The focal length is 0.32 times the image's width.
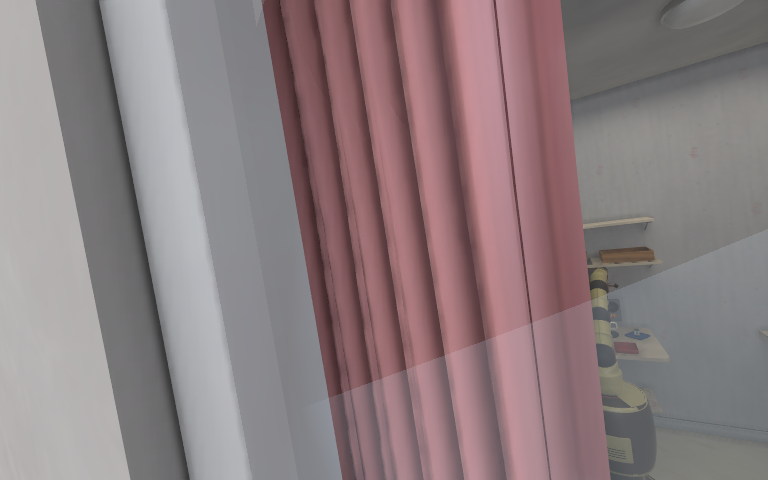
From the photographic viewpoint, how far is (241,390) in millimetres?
119

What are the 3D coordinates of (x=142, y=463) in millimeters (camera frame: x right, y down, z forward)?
(-104, 96, 130)

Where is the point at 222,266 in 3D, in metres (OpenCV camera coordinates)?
(-0.063, 0.010, 0.118)

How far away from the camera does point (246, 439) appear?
11.9cm

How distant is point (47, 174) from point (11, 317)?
5.83 inches

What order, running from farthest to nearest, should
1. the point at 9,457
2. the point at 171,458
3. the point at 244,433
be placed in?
1. the point at 9,457
2. the point at 171,458
3. the point at 244,433

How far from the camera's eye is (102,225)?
0.127 m

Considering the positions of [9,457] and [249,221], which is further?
[9,457]

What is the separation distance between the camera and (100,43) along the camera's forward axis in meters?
0.134

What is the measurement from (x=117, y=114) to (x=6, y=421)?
1.055 ft

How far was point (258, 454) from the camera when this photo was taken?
0.122 metres

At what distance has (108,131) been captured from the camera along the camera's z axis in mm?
133

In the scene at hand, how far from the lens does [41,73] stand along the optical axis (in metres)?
0.124

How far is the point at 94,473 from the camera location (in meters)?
0.150

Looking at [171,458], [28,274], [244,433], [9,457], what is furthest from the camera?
[9,457]

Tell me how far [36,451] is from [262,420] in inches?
8.89

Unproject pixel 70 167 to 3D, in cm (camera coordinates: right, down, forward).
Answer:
(-12.6, -2.9, 12.1)

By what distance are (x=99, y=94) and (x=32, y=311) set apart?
0.453 ft

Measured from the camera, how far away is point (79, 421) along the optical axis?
0.501 feet

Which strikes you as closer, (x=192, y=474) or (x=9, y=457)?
(x=192, y=474)

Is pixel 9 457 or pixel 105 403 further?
pixel 9 457

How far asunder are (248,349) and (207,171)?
7.3cm

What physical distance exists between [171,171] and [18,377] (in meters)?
0.236
